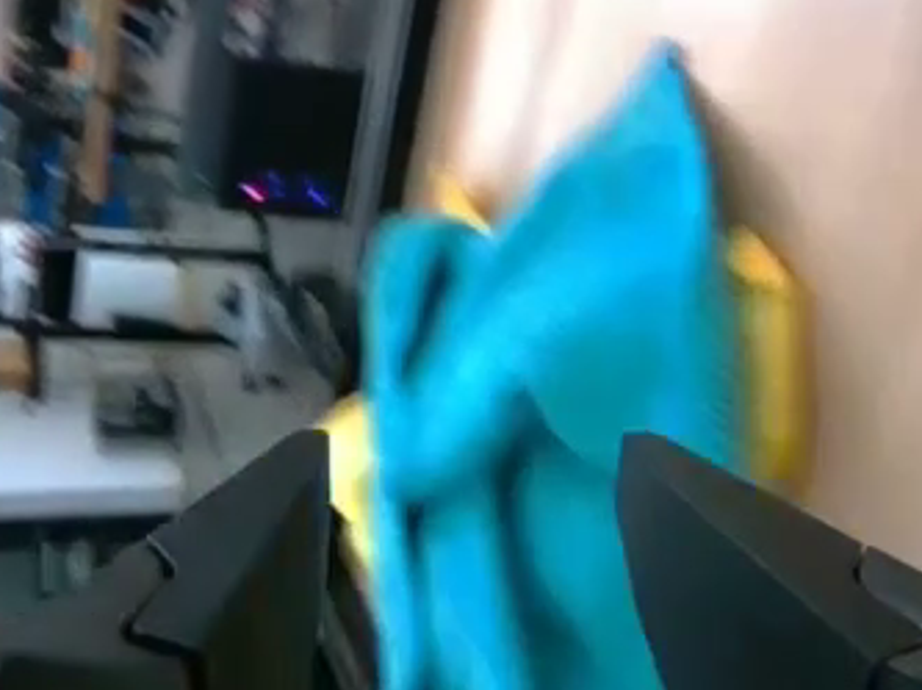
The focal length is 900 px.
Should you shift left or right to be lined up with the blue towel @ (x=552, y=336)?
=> Should be right.
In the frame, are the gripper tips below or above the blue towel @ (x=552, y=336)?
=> In the frame, the gripper tips are below the blue towel @ (x=552, y=336).
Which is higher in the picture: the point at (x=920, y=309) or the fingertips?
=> In the picture, the point at (x=920, y=309) appears higher than the fingertips.
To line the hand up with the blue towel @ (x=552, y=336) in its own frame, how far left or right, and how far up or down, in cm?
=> Move 2.5 cm right and 2.3 cm down.
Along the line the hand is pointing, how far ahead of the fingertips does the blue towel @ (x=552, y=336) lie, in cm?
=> The blue towel @ (x=552, y=336): 10.9 cm.
